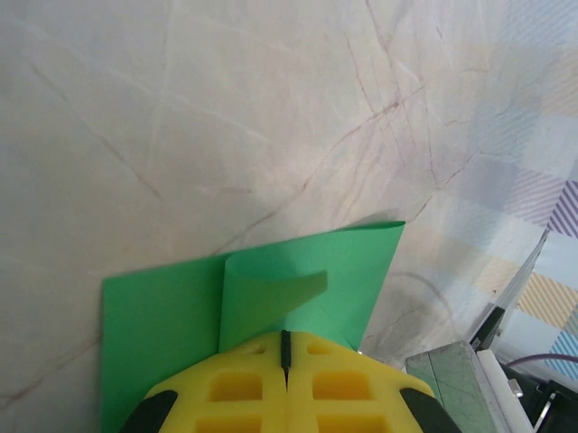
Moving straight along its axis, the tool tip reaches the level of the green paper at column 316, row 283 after 10mm.
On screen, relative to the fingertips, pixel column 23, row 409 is lower.
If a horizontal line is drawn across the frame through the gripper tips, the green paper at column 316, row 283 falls above it.
